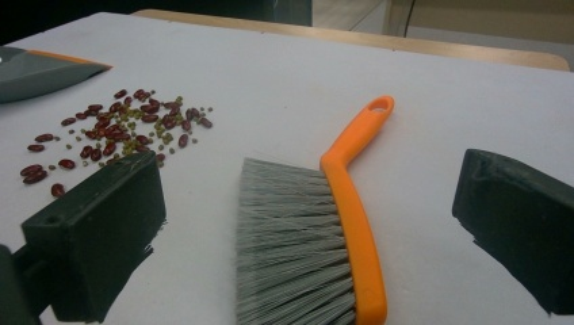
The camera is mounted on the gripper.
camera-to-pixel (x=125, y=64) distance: 407 millimetres
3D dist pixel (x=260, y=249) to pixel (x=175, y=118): 182 millimetres
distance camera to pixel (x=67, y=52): 455 millimetres
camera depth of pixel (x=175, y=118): 294 millimetres
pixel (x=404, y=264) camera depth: 168 millimetres
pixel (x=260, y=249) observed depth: 173 millimetres
